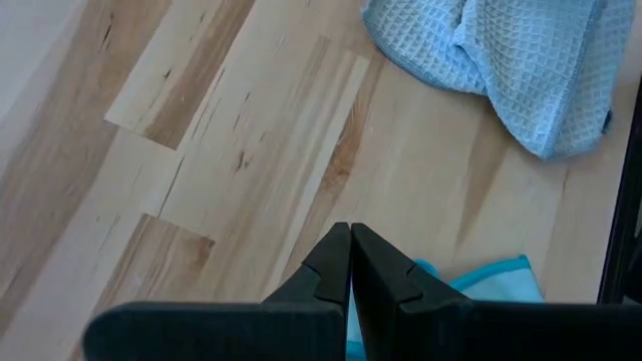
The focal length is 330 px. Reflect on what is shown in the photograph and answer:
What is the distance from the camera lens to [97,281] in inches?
6.99

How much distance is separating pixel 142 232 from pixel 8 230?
0.216 feet

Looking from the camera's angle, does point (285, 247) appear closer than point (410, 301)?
No

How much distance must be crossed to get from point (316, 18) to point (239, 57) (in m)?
0.06

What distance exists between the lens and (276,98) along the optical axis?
0.21m

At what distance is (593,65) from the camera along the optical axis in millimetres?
233

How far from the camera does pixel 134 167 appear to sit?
189 millimetres

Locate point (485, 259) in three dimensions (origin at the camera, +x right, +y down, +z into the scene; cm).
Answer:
(11.4, 5.4, 22.9)

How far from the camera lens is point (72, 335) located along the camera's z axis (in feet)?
0.56

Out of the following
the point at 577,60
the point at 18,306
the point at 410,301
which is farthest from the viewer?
the point at 577,60

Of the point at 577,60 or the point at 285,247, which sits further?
the point at 577,60

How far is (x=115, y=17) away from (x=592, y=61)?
1.064 ft

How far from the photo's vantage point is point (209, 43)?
0.681 ft

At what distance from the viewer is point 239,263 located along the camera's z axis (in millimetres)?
194

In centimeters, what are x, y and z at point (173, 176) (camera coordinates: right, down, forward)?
(-9.0, -0.4, 19.3)

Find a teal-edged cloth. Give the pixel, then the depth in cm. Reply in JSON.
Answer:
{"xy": [486, 281], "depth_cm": 21.2}

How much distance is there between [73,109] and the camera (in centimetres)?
18.6

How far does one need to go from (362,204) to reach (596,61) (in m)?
0.20
